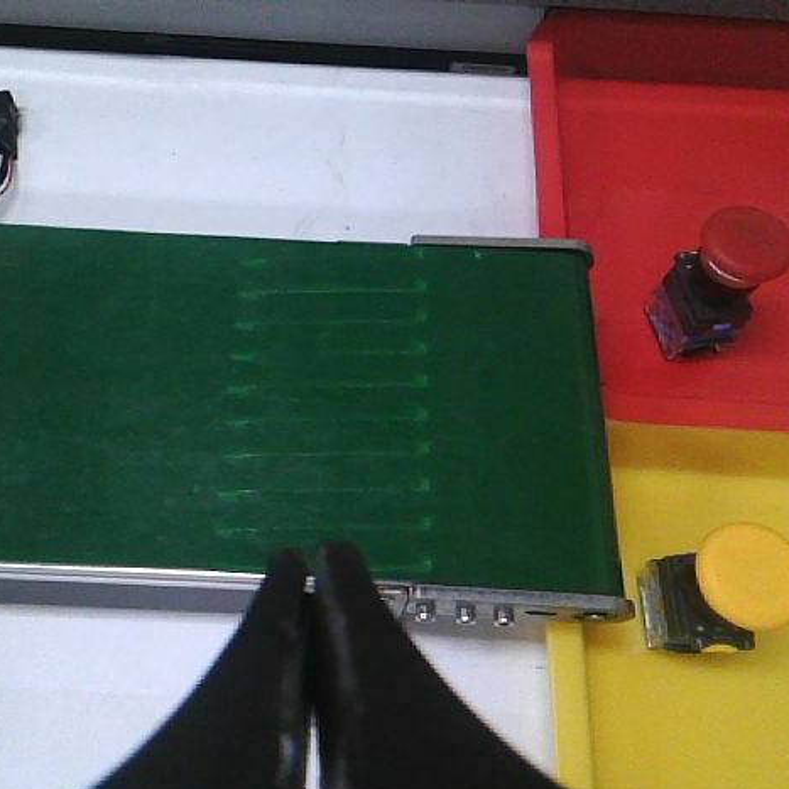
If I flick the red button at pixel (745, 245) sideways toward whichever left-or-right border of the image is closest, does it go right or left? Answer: right
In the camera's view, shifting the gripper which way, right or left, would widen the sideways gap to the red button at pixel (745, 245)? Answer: left
